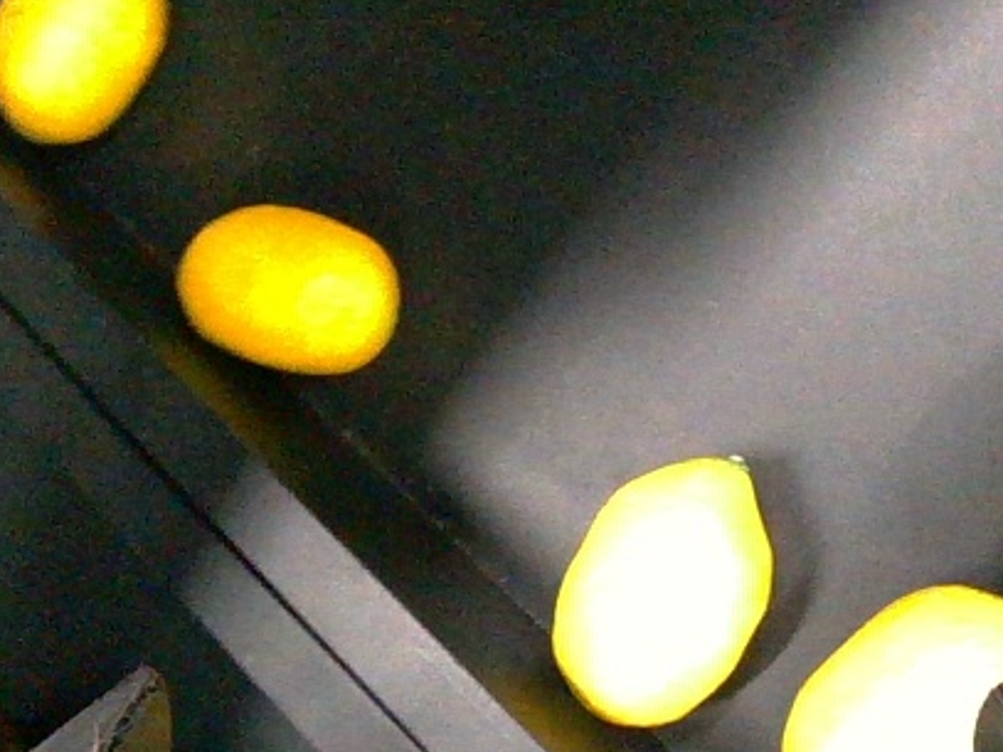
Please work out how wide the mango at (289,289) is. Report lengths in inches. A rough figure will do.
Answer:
2 inches.
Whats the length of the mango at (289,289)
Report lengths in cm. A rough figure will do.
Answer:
8 centimetres.
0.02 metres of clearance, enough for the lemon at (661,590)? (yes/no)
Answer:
No.
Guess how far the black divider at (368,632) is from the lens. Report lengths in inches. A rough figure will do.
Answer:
11 inches.
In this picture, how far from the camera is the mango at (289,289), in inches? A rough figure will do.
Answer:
13 inches.
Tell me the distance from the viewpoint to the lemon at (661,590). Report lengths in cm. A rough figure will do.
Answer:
27 centimetres.
